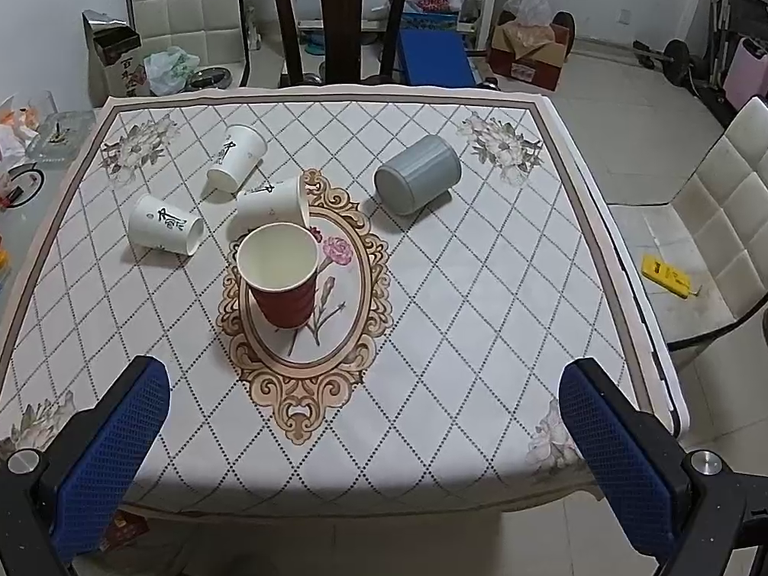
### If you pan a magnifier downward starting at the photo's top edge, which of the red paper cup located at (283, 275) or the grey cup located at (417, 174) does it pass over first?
The grey cup

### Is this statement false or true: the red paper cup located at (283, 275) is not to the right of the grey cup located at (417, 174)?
True

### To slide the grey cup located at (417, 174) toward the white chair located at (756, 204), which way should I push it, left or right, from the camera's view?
Right

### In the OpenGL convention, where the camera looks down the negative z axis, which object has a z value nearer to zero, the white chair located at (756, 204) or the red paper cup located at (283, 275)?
The red paper cup

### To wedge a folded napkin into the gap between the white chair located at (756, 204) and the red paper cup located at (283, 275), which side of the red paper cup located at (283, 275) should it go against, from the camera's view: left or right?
Right

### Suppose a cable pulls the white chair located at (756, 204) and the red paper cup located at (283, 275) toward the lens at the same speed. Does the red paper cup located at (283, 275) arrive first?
Yes

